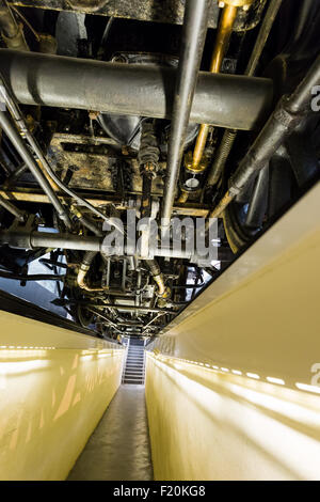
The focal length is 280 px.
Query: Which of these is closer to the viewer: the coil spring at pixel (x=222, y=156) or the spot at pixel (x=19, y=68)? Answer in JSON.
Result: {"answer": "spot at pixel (x=19, y=68)"}
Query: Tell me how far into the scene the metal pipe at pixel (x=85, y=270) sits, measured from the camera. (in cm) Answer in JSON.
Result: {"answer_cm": 245.1}
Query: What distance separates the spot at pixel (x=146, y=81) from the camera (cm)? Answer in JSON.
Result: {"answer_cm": 104.2}
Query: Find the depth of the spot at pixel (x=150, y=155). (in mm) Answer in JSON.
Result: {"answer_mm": 1288}
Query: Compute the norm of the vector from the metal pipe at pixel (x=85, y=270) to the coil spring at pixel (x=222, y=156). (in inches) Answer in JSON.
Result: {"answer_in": 60.1}
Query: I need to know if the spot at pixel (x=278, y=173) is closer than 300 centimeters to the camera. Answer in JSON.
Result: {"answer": true}
